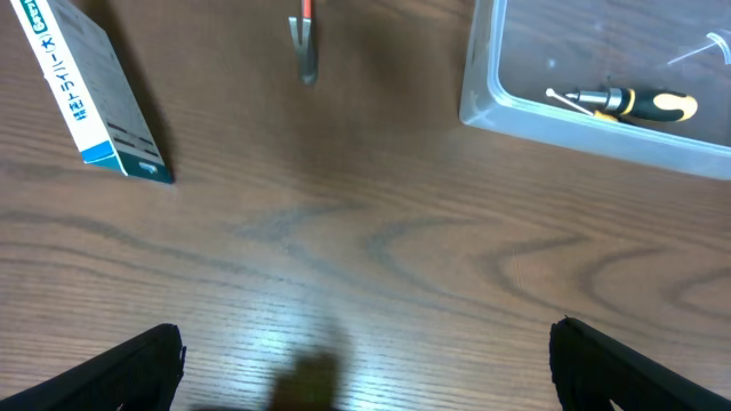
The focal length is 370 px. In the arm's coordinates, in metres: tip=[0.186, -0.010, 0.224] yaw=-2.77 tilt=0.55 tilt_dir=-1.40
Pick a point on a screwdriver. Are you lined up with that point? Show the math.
Screwdriver: at (658, 106)
Where the gripper would land: (333, 264)
Offset right in the picture ≈ 0.303 m
Offset up in the picture ≈ 0.152 m
Picture right, in the arm's axes = (cos(yaw), sin(yaw)) = (cos(-2.77), sin(-2.77)) = (-0.932, -0.363)
Picture up, in the arm's axes = (-sin(yaw), cos(yaw)) = (0.363, -0.932)
Move = offset right · picture right + offset up · picture up = 0.303 · (-0.932, -0.363) + 0.152 · (0.363, -0.932) = (-0.227, -0.252) m
Target = tip + move = (0.186, -0.010) + (-0.227, -0.252) = (-0.041, -0.262) m
Length of the move = √((-0.227)² + (-0.252)²) = 0.339 m
Lined up (within 0.02 m)? 0.339 ≥ 0.02, so no
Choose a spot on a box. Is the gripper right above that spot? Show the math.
Box: at (70, 41)
Where the gripper would land: (333, 264)
Offset right in the picture ≈ -0.186 m
Offset up in the picture ≈ 0.156 m
Picture right, in the arm's axes = (cos(yaw), sin(yaw)) = (cos(-2.77), sin(-2.77)) = (-0.932, -0.363)
Picture up, in the arm's axes = (-sin(yaw), cos(yaw)) = (0.363, -0.932)
Move = offset right · picture right + offset up · picture up = -0.186 · (-0.932, -0.363) + 0.156 · (0.363, -0.932) = (0.230, -0.078) m
Target = tip + move = (0.186, -0.010) + (0.230, -0.078) = (0.416, -0.088) m
Length of the move = √(0.230² + (-0.078)²) = 0.243 m
Lined up (within 0.02 m)? 0.243 ≥ 0.02, so no
